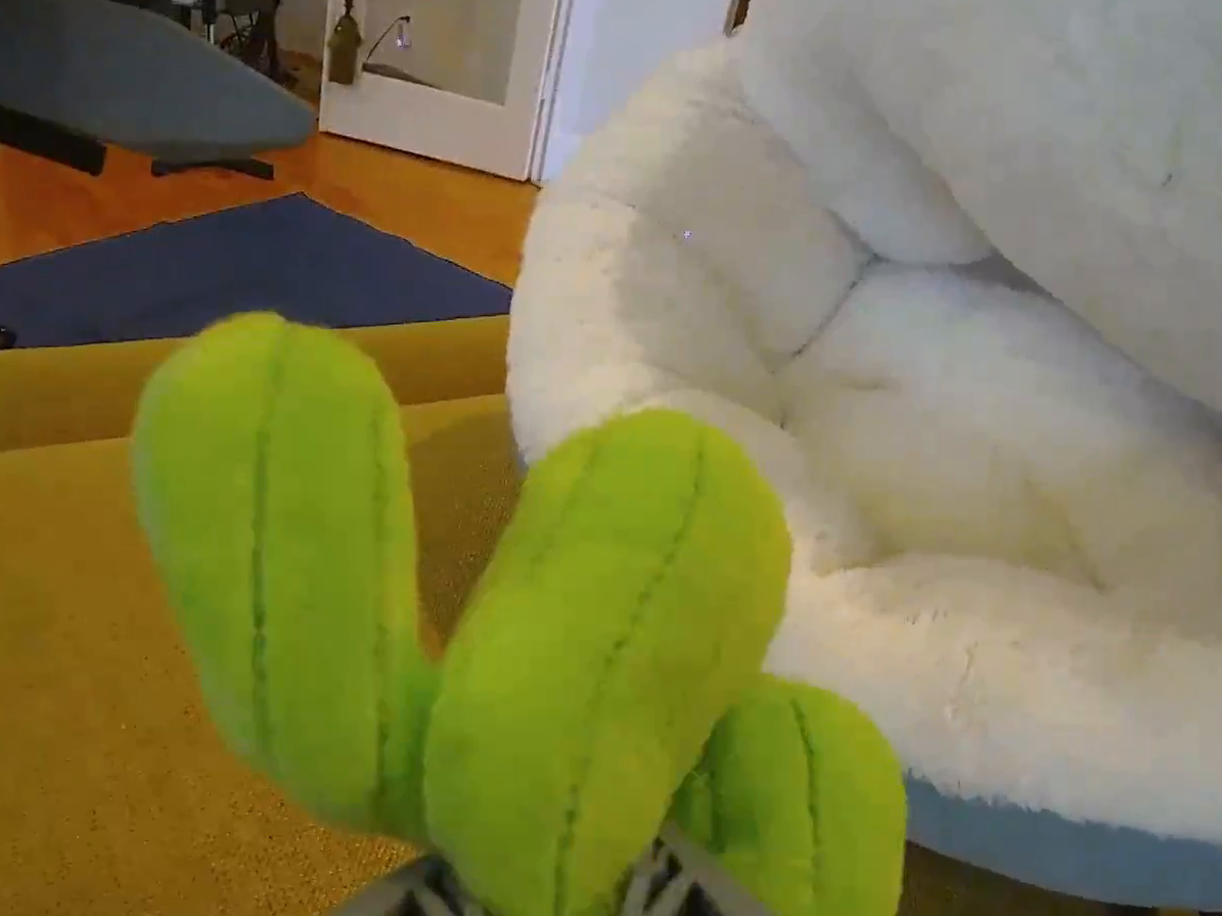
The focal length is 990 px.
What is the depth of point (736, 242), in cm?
52.1
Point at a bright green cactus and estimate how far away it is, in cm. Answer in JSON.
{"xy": [602, 699], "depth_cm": 10.2}
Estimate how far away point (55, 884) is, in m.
0.314
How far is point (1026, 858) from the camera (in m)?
0.303
